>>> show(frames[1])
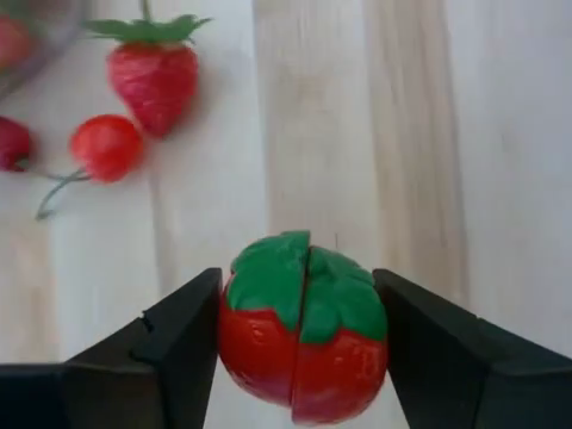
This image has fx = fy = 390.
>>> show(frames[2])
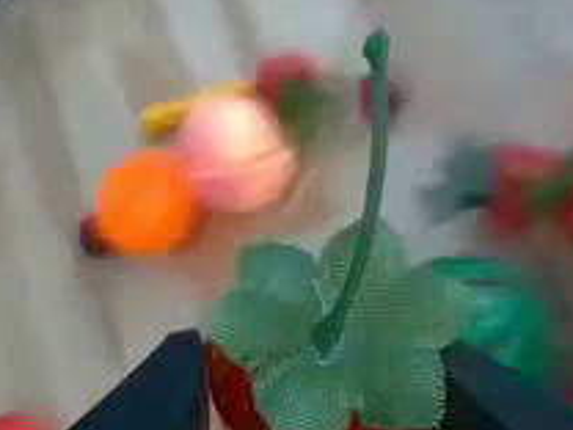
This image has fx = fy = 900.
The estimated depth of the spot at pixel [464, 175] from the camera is 351 millimeters.
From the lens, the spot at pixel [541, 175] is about 333 millimeters away.
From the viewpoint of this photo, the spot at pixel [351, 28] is 440 millimeters away.
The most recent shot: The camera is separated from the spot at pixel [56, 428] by 440 millimeters.
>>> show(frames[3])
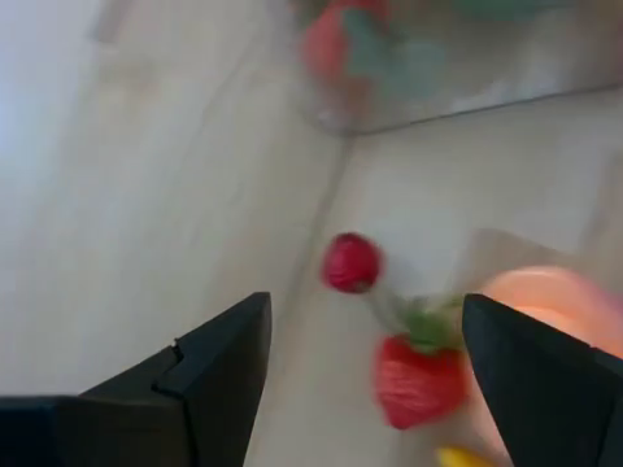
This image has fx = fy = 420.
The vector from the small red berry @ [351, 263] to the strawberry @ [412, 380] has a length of 43 millimeters.
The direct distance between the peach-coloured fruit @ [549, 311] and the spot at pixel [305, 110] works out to 115 millimeters.
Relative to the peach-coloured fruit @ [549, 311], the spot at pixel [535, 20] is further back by 43 millimeters.
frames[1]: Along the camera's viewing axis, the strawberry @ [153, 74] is 126 millimeters out.
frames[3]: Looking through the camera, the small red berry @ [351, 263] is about 144 millimeters away.
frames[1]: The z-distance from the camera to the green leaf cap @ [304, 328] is 82 millimeters.
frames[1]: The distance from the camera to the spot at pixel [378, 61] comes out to 153 millimeters.
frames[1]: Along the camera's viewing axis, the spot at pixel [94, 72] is 149 millimeters out.
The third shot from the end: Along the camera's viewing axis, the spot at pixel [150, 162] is 150 millimeters out.
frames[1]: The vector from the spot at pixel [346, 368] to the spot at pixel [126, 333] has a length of 45 millimeters.
